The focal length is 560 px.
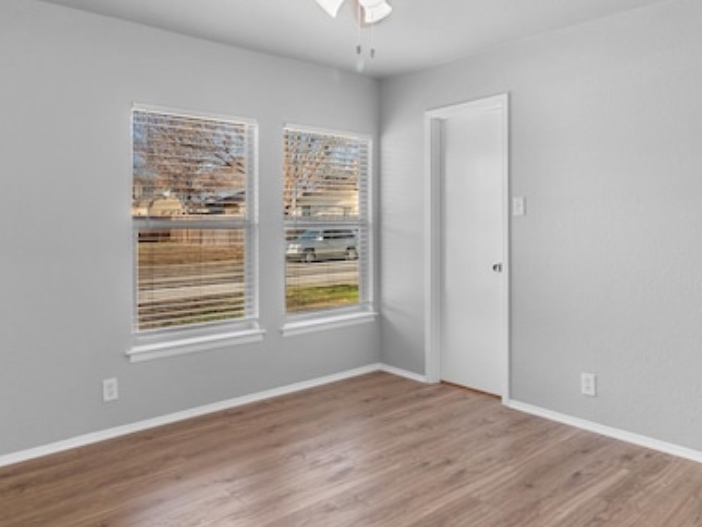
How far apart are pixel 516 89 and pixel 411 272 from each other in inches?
64.6

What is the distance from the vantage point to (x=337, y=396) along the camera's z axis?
13.7 feet

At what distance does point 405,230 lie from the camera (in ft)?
15.2

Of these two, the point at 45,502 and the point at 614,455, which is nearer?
the point at 45,502

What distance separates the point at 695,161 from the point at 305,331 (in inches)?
110

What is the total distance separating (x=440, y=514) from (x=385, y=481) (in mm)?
384

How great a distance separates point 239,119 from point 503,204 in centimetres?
195

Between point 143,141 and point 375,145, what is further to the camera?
point 375,145

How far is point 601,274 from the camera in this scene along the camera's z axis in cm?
344

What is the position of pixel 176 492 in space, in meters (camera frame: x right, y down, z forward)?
(-0.84, 1.09, 2.77)

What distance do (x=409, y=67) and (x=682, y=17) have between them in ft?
6.31

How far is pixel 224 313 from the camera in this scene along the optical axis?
3.97 meters

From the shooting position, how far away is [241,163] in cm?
396

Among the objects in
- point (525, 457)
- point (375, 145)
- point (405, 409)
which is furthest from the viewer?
point (375, 145)

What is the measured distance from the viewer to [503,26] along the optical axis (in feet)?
11.3

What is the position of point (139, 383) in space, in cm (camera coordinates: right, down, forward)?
(-131, 73, 353)

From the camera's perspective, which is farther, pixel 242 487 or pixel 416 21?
pixel 416 21

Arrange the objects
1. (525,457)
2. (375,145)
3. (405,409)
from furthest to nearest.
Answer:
(375,145) → (405,409) → (525,457)

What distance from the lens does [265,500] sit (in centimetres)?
268

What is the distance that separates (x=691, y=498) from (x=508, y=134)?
2340mm

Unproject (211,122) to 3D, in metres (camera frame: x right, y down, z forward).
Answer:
(-0.96, -0.97, 3.79)

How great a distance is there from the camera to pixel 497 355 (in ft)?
13.7

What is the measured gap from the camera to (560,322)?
366 cm
